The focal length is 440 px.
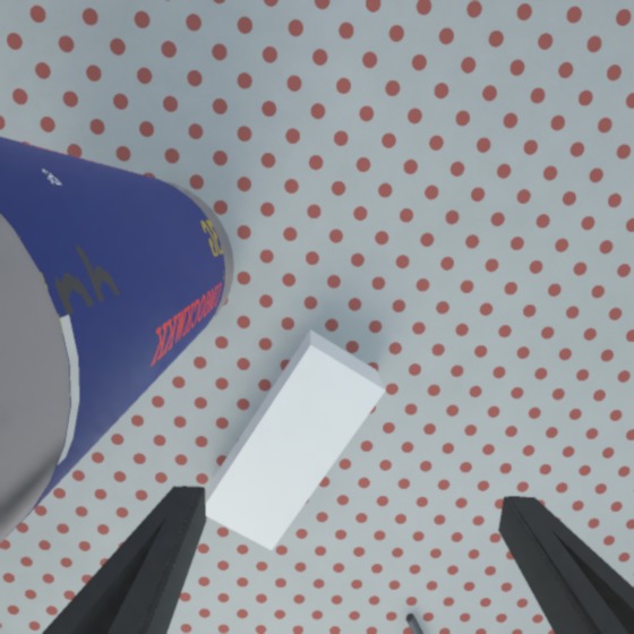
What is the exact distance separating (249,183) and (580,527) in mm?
171

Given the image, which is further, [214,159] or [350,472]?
[350,472]

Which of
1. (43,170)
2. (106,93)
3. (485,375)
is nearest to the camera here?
(43,170)

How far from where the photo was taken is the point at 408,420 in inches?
5.97

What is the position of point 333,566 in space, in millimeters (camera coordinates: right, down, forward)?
(6, 94, 164)

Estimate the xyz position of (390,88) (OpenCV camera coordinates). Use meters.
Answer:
(0.021, -0.067, 0.128)

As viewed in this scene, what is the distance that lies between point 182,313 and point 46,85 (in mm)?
95

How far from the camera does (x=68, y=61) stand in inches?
4.92

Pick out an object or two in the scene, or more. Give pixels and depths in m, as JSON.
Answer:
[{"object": "block", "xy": [292, 440], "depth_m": 0.133}]

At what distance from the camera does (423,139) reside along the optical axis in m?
0.132

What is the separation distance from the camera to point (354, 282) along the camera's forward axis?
0.462ft

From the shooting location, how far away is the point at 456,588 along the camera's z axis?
0.167 metres

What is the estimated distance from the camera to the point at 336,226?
13.7 centimetres

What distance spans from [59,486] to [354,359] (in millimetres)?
114

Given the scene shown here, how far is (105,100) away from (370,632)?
8.24 inches

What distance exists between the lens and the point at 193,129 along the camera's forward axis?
0.130 metres

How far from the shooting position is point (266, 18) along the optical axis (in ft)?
0.406

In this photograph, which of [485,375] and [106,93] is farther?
[485,375]
